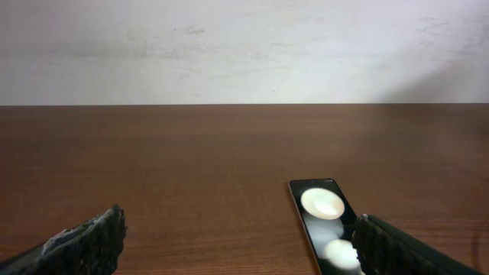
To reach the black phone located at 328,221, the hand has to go right.
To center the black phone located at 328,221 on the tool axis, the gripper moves 10 centimetres to the right and 15 centimetres down.
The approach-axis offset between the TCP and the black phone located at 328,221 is 16 centimetres.
